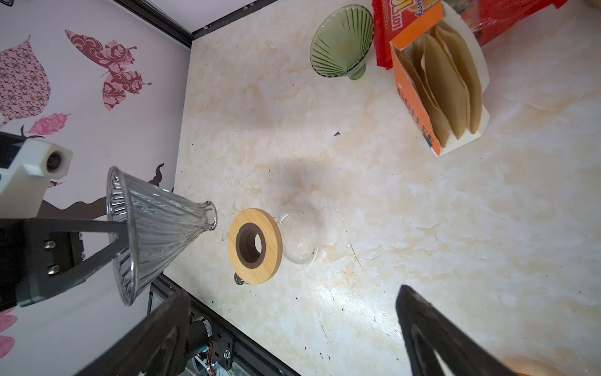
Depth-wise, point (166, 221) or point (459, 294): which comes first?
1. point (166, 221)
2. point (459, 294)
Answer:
1
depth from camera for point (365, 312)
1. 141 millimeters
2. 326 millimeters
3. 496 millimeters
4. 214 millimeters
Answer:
2
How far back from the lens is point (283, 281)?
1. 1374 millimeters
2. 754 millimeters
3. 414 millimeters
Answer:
3
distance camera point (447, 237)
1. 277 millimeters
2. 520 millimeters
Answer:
1
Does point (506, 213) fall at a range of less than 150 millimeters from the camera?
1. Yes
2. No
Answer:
2
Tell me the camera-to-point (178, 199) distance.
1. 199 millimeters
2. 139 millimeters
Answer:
1
